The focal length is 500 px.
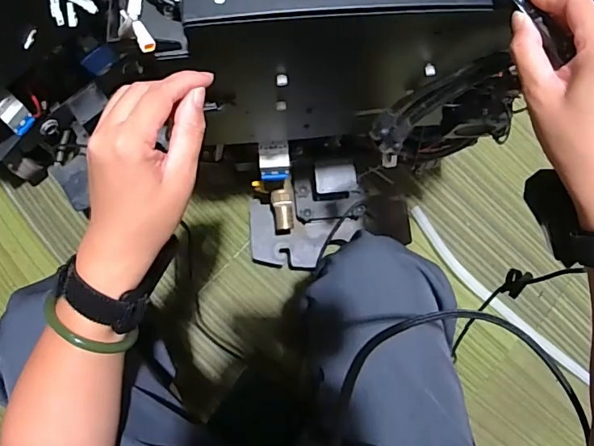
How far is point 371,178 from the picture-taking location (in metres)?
0.830

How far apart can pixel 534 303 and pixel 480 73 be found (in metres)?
0.686

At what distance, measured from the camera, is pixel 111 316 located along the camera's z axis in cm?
30.0

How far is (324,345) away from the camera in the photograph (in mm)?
448

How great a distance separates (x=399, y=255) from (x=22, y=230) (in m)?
0.750

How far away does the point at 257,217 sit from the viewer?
31.24 inches

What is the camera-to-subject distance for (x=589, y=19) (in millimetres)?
222

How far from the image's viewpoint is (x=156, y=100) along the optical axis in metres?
0.273

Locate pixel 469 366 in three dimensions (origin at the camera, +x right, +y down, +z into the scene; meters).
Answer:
(0.318, 0.279, 0.872)

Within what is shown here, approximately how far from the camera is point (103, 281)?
291mm

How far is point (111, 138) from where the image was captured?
10.43 inches

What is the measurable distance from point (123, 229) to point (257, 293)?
596 millimetres

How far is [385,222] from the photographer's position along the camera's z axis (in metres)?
0.812

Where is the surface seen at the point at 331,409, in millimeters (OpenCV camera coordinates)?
(31, 172, 433)

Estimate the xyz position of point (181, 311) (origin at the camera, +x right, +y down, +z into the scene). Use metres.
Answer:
(-0.197, 0.156, 0.834)
